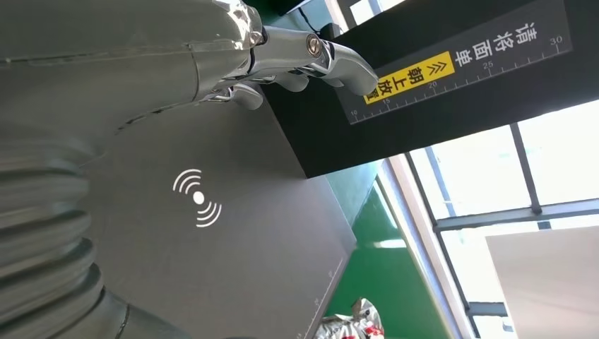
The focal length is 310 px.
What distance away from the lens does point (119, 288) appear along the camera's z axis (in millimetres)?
195
